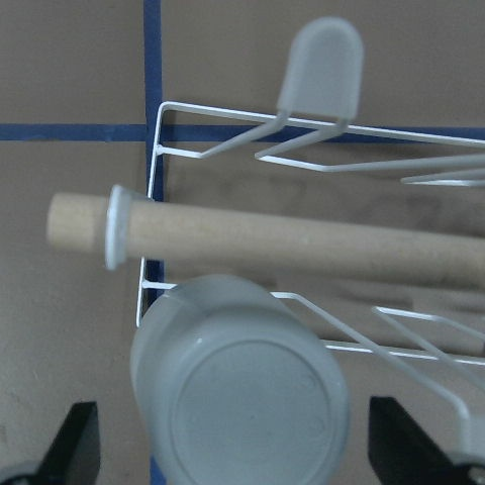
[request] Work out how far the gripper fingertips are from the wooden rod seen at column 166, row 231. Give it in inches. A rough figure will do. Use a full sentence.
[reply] The separation between the fingertips and the wooden rod seen at column 166, row 231 measures 3 inches.
